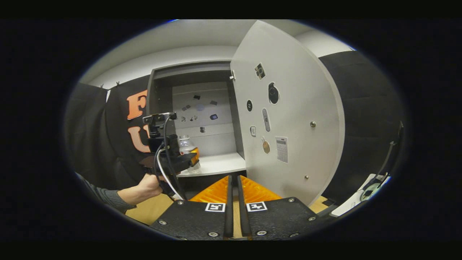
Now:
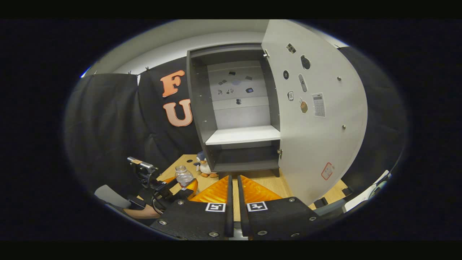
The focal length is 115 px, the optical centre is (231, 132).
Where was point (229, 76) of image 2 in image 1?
[193, 101]
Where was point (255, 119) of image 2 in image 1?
[220, 147]
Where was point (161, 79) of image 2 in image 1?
[128, 98]
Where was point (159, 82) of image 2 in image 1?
[125, 102]
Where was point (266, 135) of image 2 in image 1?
[232, 165]
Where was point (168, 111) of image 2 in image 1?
[133, 135]
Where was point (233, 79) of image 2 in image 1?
[197, 104]
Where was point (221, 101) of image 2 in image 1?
[185, 129]
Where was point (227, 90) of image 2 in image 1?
[191, 117]
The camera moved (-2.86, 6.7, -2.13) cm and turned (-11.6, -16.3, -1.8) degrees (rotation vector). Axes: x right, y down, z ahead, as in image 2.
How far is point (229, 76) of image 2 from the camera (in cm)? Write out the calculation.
Same point in image 1: (193, 101)
Lens distortion: too large to triangulate
Depth by eye ≈ 78.5 cm
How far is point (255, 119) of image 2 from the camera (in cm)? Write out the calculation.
Same point in image 1: (220, 147)
Lens distortion: small
Corrected for the turn = (220, 147) rotated by (11.6, 16.3, 1.8) degrees = (253, 124)
Disparity in y = 124 − 119 = 5 px, too small to triangulate
Depth by eye ≈ 92.1 cm
